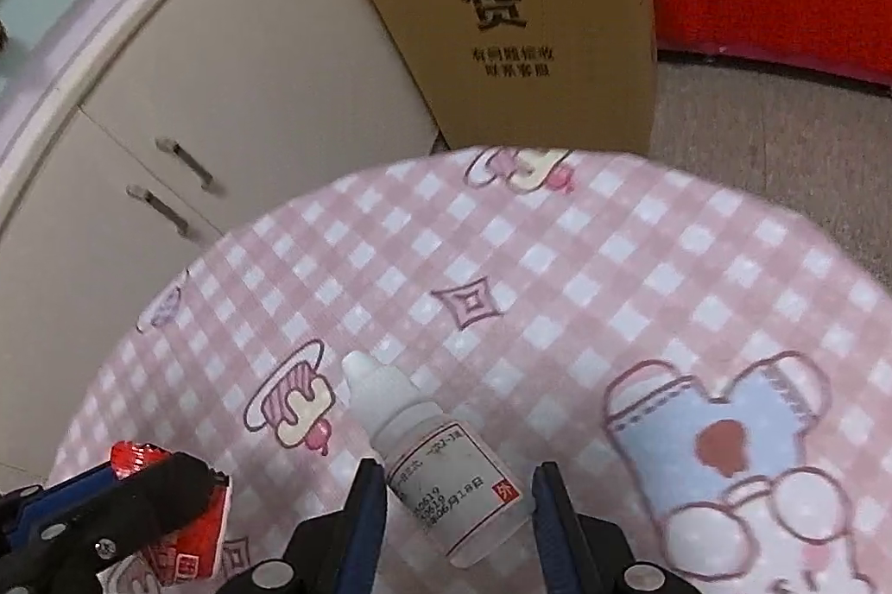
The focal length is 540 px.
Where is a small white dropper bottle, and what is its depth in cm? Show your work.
Location: (436, 469)
Edge pixels: (388, 480), (459, 421)
Size in the image = sqrt((459 - 388)^2 + (480 - 421)^2) = 92 px
Actual size ≈ 2.1 cm
Distance = focal length * actual size / size in the image = 540 * 2.1 / 92 = 12.3 cm
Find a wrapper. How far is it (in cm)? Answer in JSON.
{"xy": [192, 542], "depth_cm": 13.0}
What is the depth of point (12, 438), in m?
0.416
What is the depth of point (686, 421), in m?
0.181
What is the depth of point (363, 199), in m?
0.271
